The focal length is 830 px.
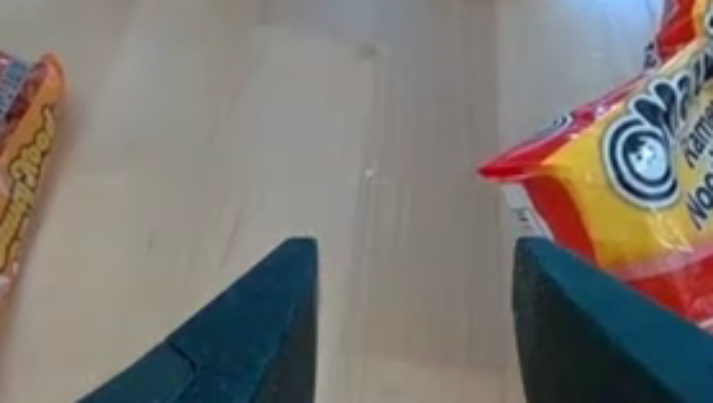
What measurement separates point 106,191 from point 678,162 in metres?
0.168

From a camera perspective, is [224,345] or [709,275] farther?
[709,275]

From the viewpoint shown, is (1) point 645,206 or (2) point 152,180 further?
(2) point 152,180

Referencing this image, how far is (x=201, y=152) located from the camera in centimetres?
27.5

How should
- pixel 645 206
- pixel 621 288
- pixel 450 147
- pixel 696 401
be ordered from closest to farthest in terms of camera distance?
pixel 696 401, pixel 621 288, pixel 645 206, pixel 450 147

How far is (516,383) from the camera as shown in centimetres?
23.8

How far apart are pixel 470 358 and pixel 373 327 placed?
0.094ft

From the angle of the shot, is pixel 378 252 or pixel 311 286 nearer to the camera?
pixel 311 286

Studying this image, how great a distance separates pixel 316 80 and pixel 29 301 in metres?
0.126

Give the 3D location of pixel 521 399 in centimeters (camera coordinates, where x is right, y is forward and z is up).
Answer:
(4.5, 23.5, -5.4)

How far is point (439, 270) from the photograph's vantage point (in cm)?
25.7

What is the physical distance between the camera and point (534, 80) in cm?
31.6

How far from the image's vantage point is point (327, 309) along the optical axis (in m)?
0.245

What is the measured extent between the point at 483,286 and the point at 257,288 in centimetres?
17.5

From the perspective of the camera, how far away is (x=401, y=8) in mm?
334

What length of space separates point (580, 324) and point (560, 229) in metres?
0.129

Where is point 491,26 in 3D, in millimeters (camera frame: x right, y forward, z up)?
(54, 333, 71)

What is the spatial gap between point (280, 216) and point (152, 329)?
0.176 feet

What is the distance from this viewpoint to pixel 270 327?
0.261ft

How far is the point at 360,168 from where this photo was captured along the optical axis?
0.916ft

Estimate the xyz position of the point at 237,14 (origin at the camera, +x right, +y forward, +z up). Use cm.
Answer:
(-4.7, 32.0, 7.4)

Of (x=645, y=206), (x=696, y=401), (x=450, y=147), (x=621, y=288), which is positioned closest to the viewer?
(x=696, y=401)

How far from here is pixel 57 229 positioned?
250mm
